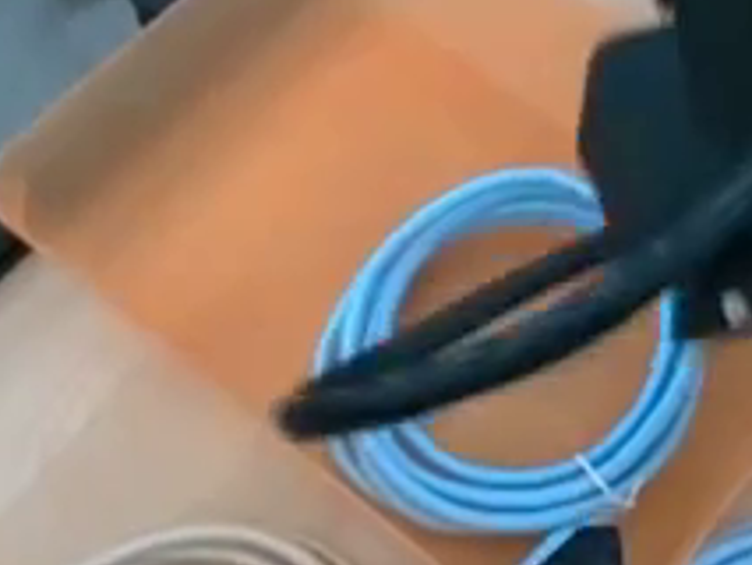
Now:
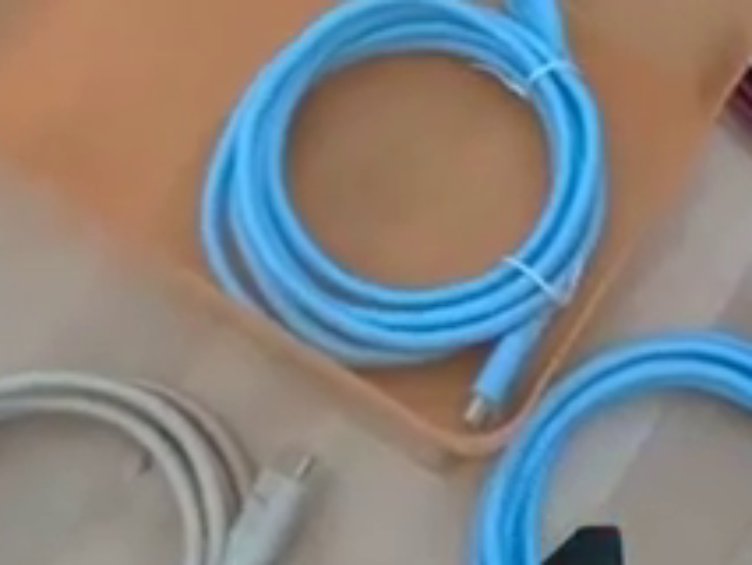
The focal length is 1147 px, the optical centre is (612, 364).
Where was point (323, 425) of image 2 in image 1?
out of view
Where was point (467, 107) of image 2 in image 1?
hidden
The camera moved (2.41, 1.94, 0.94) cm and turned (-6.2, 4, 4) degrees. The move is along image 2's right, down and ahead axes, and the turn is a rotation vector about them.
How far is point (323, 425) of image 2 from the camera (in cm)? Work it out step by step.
Match in image 1: out of view, so can't triangulate
Depth by eye ≈ 38.4 cm
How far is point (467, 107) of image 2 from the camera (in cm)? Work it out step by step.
Match in image 1: hidden, so can't triangulate
Depth by eye ≈ 42.2 cm
